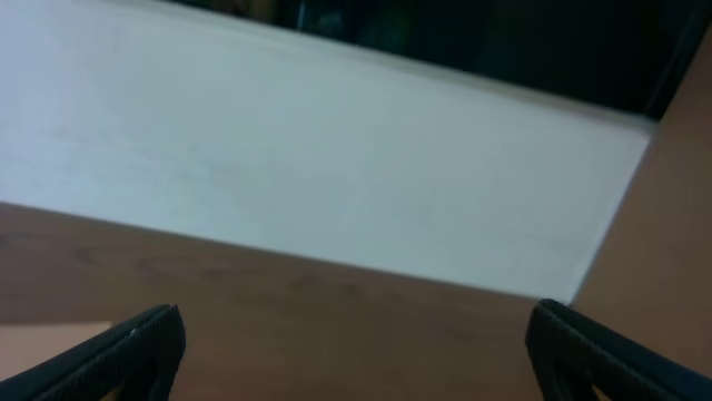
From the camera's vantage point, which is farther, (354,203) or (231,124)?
(354,203)

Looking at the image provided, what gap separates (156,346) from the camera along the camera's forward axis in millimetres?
84

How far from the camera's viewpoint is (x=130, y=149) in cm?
59.0

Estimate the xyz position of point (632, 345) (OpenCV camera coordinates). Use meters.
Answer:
(0.053, 0.028, 0.068)

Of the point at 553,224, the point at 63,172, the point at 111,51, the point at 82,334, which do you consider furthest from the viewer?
the point at 553,224

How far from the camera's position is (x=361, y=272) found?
673mm

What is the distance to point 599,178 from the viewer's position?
2.139 ft

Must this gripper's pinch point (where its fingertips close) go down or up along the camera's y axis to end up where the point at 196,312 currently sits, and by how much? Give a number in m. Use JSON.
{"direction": "down", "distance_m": 0.117}

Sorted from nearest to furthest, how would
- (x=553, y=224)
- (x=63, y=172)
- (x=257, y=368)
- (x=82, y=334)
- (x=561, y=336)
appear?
(x=561, y=336), (x=82, y=334), (x=257, y=368), (x=63, y=172), (x=553, y=224)

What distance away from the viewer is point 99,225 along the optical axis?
0.62 meters

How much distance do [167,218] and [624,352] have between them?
0.68m

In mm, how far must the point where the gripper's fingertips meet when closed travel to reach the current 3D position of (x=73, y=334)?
304

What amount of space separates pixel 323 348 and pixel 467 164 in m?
0.38

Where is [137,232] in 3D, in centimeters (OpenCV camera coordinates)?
(-37.6, 5.8, 62.6)

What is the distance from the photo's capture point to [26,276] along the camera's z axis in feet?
1.55

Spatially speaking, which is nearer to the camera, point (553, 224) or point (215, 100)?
point (215, 100)

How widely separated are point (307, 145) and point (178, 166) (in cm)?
22.0

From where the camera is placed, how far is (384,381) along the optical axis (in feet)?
1.47

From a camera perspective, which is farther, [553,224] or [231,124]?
[553,224]

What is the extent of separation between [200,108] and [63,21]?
0.22m

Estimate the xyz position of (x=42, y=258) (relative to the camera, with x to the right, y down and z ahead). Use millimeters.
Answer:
(-442, 86, 509)

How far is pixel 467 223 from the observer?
2.195 feet

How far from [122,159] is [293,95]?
0.30 meters

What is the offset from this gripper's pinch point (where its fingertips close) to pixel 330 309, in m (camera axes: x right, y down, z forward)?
(-0.033, 0.134, 0.459)

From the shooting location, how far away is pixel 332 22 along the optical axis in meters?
0.57

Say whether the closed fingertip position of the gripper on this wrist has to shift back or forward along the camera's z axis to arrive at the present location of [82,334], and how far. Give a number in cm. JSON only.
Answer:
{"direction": "forward", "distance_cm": 19.4}

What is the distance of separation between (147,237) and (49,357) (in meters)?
0.38
